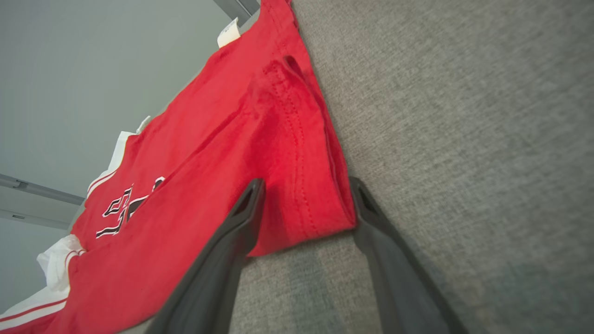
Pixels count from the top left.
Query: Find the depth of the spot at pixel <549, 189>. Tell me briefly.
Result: 6 centimeters.
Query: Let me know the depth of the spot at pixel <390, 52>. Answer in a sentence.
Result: The camera is 11 centimeters from the spot at pixel <390, 52>.
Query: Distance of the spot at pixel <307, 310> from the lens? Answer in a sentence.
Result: Its depth is about 9 centimeters.
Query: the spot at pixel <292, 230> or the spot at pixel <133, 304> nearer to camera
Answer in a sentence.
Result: It looks like the spot at pixel <292, 230> is nearer.
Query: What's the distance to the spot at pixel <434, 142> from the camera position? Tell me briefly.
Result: About 8 centimeters.
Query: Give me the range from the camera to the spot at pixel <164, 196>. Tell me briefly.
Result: 16 centimeters, roughly.
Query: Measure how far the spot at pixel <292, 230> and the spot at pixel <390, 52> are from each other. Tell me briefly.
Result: Estimated: 9 centimeters.
